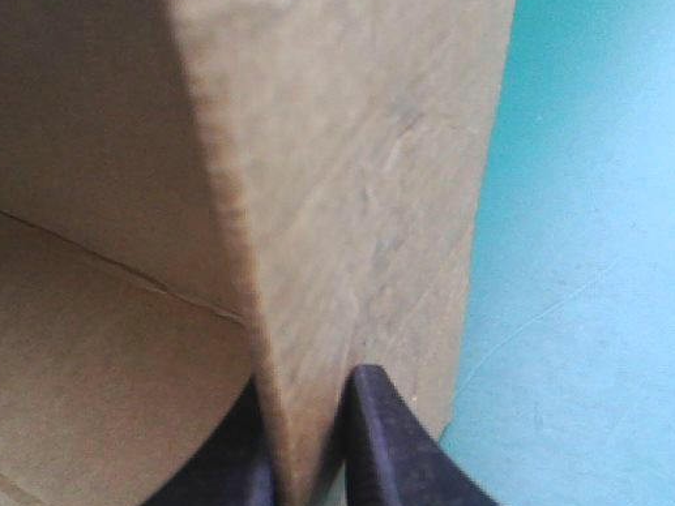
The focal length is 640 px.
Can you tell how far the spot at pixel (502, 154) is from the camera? Looks like 29.4 cm.
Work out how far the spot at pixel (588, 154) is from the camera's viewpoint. Close to 28.6 cm.
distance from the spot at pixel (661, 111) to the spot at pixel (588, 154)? Best guess: 4.0 cm.
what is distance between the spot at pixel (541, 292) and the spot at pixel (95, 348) The distance is about 17.2 cm.
